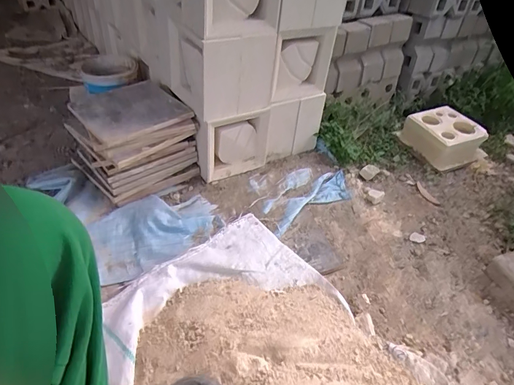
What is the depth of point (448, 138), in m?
1.33
